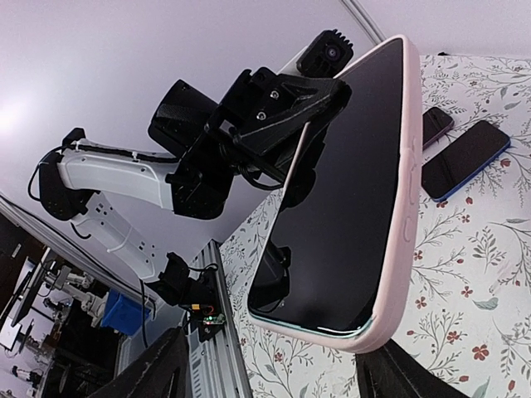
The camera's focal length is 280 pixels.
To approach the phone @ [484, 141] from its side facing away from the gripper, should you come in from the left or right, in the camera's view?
right
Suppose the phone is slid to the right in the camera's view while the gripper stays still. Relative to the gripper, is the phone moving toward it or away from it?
away from it
